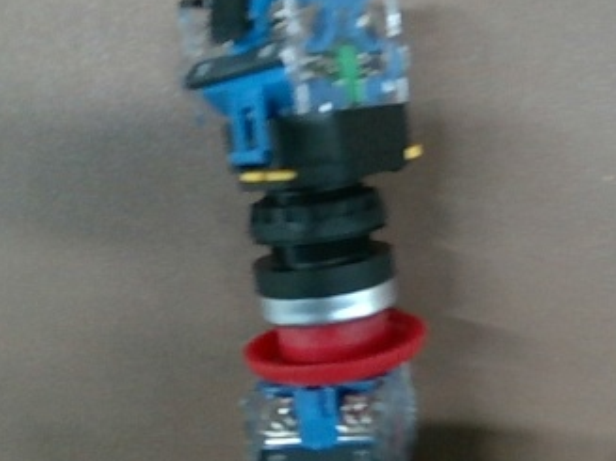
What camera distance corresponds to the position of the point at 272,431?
148mm

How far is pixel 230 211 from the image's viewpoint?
178mm

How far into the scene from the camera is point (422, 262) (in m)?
0.167

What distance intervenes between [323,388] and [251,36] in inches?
2.70

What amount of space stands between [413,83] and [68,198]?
9.1 centimetres

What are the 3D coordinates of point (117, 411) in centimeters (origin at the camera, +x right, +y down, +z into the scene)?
(-4.9, 4.7, 19.4)

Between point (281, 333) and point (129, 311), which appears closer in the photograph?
point (281, 333)

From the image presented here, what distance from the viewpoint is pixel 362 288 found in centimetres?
14.1

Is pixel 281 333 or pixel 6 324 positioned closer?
pixel 281 333

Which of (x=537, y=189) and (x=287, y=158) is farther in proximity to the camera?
(x=537, y=189)

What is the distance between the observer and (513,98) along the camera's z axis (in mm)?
157

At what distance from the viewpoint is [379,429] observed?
146 mm

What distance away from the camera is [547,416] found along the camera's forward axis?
0.163 m

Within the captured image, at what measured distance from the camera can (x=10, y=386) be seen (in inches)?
7.98

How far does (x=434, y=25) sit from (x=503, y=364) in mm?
79

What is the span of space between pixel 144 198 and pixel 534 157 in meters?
0.094

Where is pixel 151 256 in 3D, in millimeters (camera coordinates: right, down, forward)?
(-38, 7, 186)
